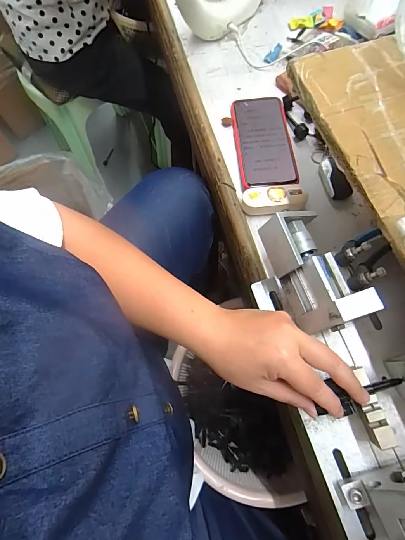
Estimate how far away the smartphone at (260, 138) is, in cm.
44.5
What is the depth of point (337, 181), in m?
0.42
